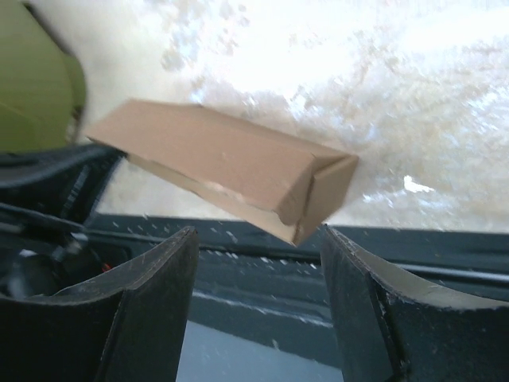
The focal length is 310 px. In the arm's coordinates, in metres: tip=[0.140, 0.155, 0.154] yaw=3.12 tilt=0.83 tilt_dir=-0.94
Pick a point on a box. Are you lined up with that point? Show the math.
Box: pixel (281, 182)
Going straight down, the gripper lands at: (301, 210)
Gap right in the picture: about -0.006 m
Gap up in the picture: about 0.018 m
Picture right, in the arm's axes = (cos(yaw), sin(yaw)) = (cos(3.12), sin(3.12)) = (-1.000, 0.022)
Picture up, in the arm's axes = (-sin(yaw), cos(yaw)) = (-0.022, -1.000)
Move = gap right * picture right + gap up * picture up = -0.006 * (-1.000, 0.022) + 0.018 * (-0.022, -1.000) = (0.006, -0.018) m
New position = tip + move = (0.140, 0.155) + (0.006, -0.018) = (0.146, 0.137) m
Length of the move = sqrt(0.006^2 + (-0.018)^2) = 0.019 m
Lined up (within 0.02 m)? 0.019 < 0.02, so yes
